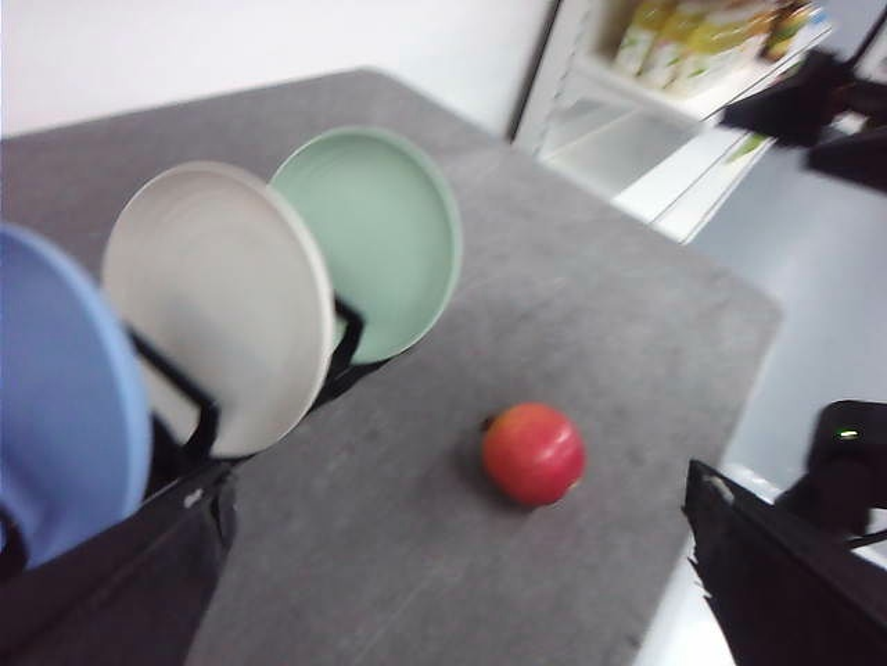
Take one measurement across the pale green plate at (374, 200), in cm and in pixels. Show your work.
Real size ~ 18.9 cm
Opposite edges: (335, 131), (427, 330)
Size in pixels = sqrt((427 - 335)**2 + (330 - 131)**2) = 219 px
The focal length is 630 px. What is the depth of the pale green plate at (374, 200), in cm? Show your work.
Distance from the camera = focal length * real size / size in pixels = 630 * 18.9 / 219 = 54.4 cm
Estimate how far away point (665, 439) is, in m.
0.633
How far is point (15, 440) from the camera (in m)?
0.391
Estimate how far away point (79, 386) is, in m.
0.346
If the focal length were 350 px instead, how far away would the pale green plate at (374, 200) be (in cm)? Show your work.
Distance from the camera = focal length * real size / size in pixels = 350 * 18.9 / 219 = 30.2 cm
